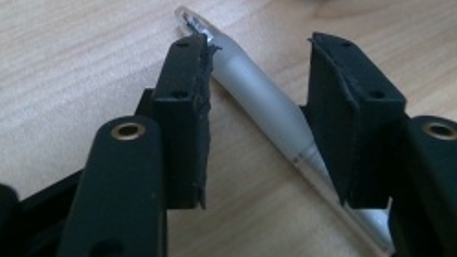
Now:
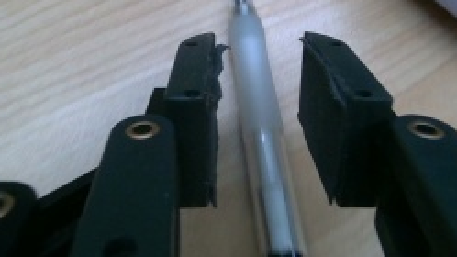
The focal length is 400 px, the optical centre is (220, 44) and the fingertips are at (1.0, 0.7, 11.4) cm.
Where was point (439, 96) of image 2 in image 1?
[263, 31]
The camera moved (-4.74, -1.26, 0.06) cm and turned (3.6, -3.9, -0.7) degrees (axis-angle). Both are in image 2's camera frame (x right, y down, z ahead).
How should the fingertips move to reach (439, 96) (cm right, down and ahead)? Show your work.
Same point in image 1: (263, 31)
Lens distortion: small
With the camera's turn undone = (263, 31) rotated by (-3.6, 3.9, 0.7) degrees = (291, 57)
Parallax in x = 291 - 439 = -148 px
Pixels from centre = 291 - 220 = 71 px
Depth = (focal length * move right - pixels from centre * move ahead) / parallax = (400 * (-4.74) - 71 * 0.06) / (-148) = (-1896 - 4.26) / (-148) = -1900.26 / (-148) = 12.8 cm
Right of the camera = (x - centre x) * depth / focal length = (439 - 220) * 12.8 / 400 = 7.0 cm
Down from the camera = (y - centre y) * depth / focal length = (96 - 44) * 12.8 / 400 = 1.7 cm
Offset = (right, down, depth) - fingertips = (7.0, 1.7, 12.8) - (1.0, 0.7, 11.4) = (6.0, 1.0, 1.4) cm
Would the fingertips close on that exact spot? no
